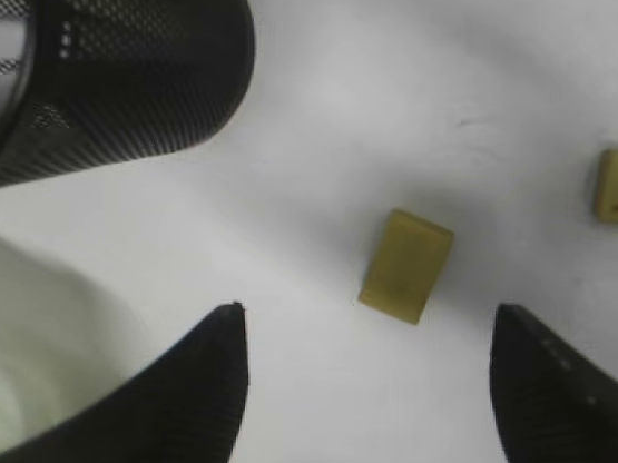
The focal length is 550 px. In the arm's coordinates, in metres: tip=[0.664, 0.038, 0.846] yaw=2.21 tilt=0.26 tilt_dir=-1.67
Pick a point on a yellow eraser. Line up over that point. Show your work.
Yellow eraser: at (406, 266)
Spot straight below the gripper: (401, 262)
Offset right in the picture: about 0.002 m
Offset up in the picture: about -0.001 m
Picture right, in the arm's axes = (cos(yaw), sin(yaw)) = (cos(2.21), sin(2.21)) = (-0.597, 0.803)
Picture up, in the arm's axes = (-sin(yaw), cos(yaw)) = (-0.803, -0.597)
Move = offset right * picture right + offset up * picture up = 0.002 * (-0.597, 0.803) + (-0.001) * (-0.803, -0.597) = (0.000, 0.002) m
New position = tip + move = (0.664, 0.038) + (0.000, 0.002) = (0.664, 0.040) m
Length of the move = sqrt(0.000^2 + 0.002^2) = 0.002 m
Lined up to begin with (within 0.02 m)? 0.002 < 0.02, so yes
